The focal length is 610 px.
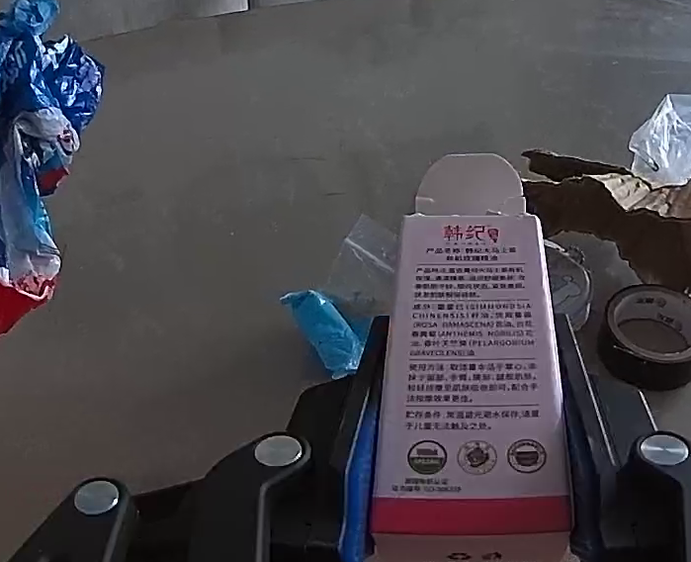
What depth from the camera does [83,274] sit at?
0.309 metres

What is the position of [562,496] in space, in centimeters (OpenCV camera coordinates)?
(2.9, 3.1, 7.7)

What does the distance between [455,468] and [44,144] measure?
14.6 centimetres

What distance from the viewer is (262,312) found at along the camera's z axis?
0.279 metres

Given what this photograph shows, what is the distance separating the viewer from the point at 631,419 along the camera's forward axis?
84 mm

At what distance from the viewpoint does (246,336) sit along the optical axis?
10.54 inches

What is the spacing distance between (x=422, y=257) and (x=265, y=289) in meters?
0.188

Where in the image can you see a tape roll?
(656, 337)

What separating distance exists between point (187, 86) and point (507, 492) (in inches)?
19.33

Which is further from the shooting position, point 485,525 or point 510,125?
point 510,125

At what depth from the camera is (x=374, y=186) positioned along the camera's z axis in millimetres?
353

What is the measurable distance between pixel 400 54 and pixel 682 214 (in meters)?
0.370

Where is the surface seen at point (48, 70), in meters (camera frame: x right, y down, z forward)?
(-0.098, -0.061, 0.169)

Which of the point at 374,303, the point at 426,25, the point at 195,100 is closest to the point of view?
the point at 374,303

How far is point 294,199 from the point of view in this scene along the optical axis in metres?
0.349

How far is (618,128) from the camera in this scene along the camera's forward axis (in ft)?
1.278

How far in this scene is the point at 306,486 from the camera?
8.1 centimetres

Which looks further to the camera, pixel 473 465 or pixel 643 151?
pixel 643 151
